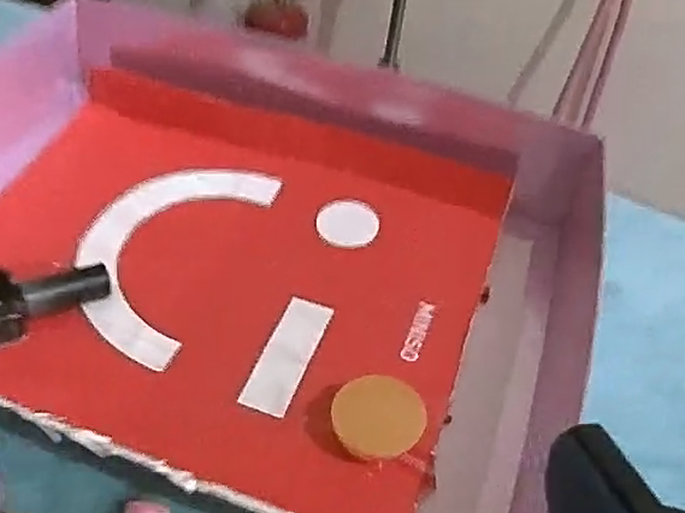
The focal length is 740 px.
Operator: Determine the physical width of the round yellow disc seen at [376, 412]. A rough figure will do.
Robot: 4 cm
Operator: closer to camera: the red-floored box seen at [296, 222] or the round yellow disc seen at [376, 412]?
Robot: the round yellow disc
